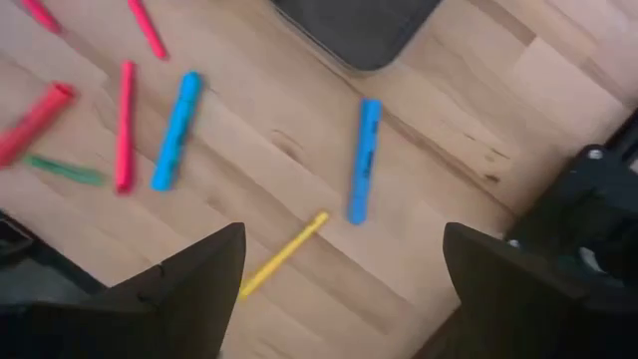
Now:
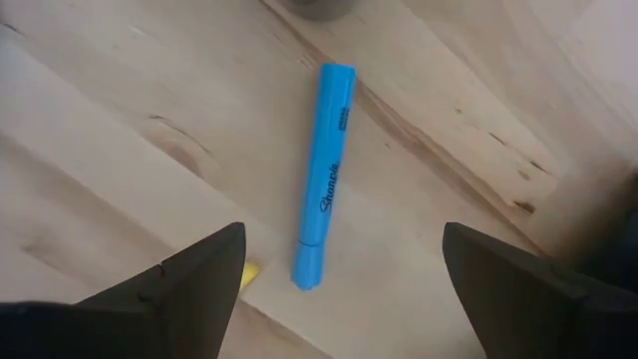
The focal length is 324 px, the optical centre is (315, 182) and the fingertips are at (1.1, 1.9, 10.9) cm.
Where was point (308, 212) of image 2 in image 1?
[356, 179]
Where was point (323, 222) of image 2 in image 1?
[365, 184]
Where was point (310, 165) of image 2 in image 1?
[357, 152]
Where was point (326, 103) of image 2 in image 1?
[365, 119]
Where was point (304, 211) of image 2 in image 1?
[354, 179]
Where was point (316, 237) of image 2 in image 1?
[361, 193]
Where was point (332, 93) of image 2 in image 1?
[368, 114]
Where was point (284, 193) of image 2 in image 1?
[343, 170]
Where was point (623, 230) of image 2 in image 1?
[557, 186]
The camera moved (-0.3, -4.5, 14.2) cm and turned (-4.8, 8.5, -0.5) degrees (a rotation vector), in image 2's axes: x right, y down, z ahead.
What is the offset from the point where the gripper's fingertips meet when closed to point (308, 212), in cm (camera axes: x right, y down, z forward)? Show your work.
In image 1: (356, 179)
Lens distortion: small
Without the rotation = (356, 179) rotated by (4.8, -8.5, 0.5) degrees = (308, 152)
Shift in y = 152 − 212 = -60 px
Pixels from centre = 152 − 182 = -30 px
Depth = (focal length × move down − pixels from centre × move ahead) ÷ shift = (324 × (-4.5) − (-30) × 14.2) ÷ (-60) = (-1458 − (-426)) ÷ (-60) = -1032 ÷ (-60) = 17.2 cm
Right of the camera = (x − centre x) × depth ÷ focal length = (308 − 315) × 17.2 ÷ 324 = -0.4 cm
Down from the camera = (y − centre y) × depth ÷ focal length = (212 − 182) × 17.2 ÷ 324 = 1.6 cm
Offset = (right, down, depth) − fingertips = (-0.4, 1.6, 17.2) − (1.1, 1.9, 10.9) = (-1.5, -0.3, 6.3) cm
Between the fingers? no
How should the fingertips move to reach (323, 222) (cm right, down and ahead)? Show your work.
In image 1: (365, 184)
Lens distortion: small
Without the rotation = (365, 184) rotated by (4.8, -8.5, 0.5) degrees = (317, 157)
Shift in y = 157 − 222 = -65 px
Pixels from centre = 157 − 182 = -25 px
Depth = (focal length × move down − pixels from centre × move ahead) ÷ shift = (324 × (-4.5) − (-25) × 14.2) ÷ (-65) = (-1458 − (-355)) ÷ (-65) = -1103 ÷ (-65) = 17.0 cm
Right of the camera = (x − centre x) × depth ÷ focal length = (323 − 315) × 17.0 ÷ 324 = 0.4 cm
Down from the camera = (y − centre y) × depth ÷ focal length = (222 − 182) × 17.0 ÷ 324 = 2.1 cm
Offset = (right, down, depth) − fingertips = (0.4, 2.1, 17.0) − (1.1, 1.9, 10.9) = (-0.7, 0.2, 6.1) cm
Between the fingers? no
